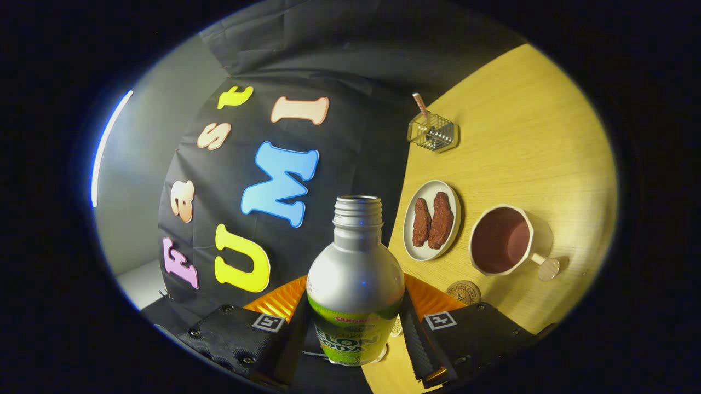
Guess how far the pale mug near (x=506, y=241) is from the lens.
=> 15.8 centimetres
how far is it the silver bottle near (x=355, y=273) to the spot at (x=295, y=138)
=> 69.4 centimetres
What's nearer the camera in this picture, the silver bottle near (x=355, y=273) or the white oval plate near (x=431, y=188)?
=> the silver bottle
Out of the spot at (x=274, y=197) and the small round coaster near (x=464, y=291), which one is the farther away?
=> the spot at (x=274, y=197)
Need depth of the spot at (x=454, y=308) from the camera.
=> 7.5 centimetres
